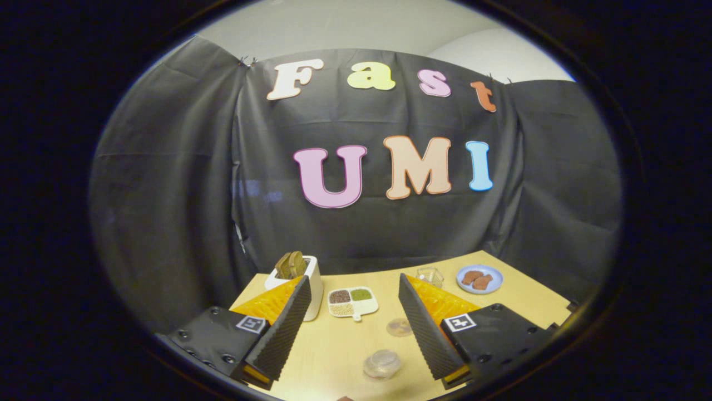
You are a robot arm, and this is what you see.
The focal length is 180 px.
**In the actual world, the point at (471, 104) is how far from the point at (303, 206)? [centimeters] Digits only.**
113

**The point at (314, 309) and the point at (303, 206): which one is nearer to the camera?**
point at (314, 309)

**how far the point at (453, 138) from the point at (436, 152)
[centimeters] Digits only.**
15

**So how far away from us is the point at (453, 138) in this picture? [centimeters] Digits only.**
77

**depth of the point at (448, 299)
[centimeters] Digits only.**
9

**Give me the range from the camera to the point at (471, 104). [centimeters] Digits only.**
75

